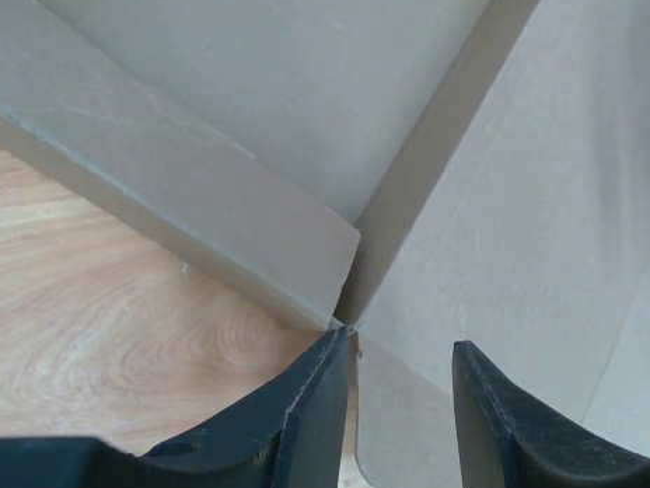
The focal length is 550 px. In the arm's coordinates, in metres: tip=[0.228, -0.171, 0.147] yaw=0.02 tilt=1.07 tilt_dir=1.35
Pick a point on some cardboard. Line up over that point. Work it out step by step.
Cardboard: pixel (542, 225)
Where the gripper would land: (293, 349)
Gap right in the image ≈ 0.123 m
Gap up in the image ≈ 0.070 m
Image right, in the arm's axes = (cos(yaw), sin(yaw)) = (cos(0.02), sin(0.02)) = (1.000, 0.020)
Image up, in the arm's axes = (-sin(yaw), cos(yaw)) = (-0.020, 1.000)
Move = gap right · image right + gap up · image up = 0.123 · (1.000, 0.020) + 0.070 · (-0.020, 1.000) = (0.122, 0.072) m
New position = tip + move = (0.228, -0.171) + (0.122, 0.072) = (0.350, -0.099) m
Distance to move = √(0.122² + 0.072²) = 0.142 m
Already lined up (within 0.02 m)? 0.142 ≥ 0.02, so no
